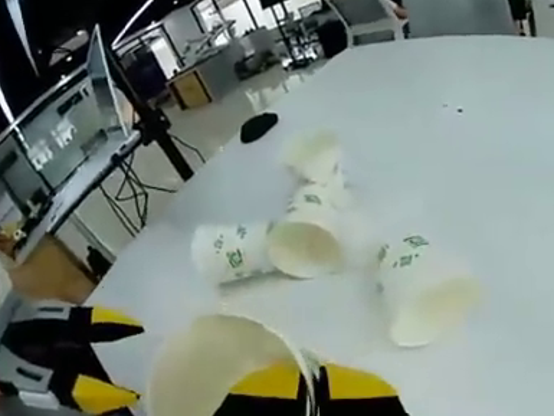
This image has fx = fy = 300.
<question>The point at (84,87) farther than the point at (274,177) by? Use meters.</question>
<answer>4.314 m</answer>
<question>The point at (409,48) farther than the point at (241,196) by? Use meters.</question>
<answer>0.270 m</answer>
<question>The point at (127,89) farther than the point at (314,144) by? Use meters.</question>
<answer>0.289 m</answer>
<question>What's the camera depth reading for the point at (432,46)? Use meters.</question>
<answer>0.712 m</answer>
